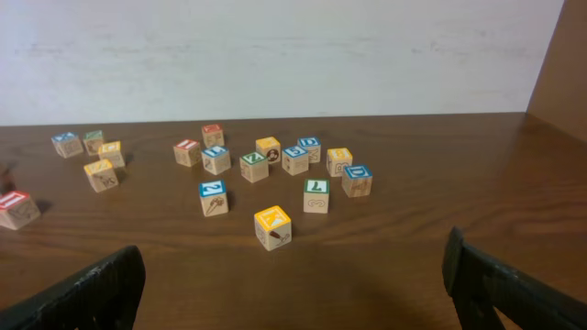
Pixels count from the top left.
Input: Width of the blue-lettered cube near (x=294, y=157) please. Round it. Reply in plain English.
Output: Best guess: 0.04 m.
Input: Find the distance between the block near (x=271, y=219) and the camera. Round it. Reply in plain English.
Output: It's about 0.31 m away.
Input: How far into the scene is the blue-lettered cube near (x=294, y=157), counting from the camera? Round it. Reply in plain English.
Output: Somewhere near 0.42 m.
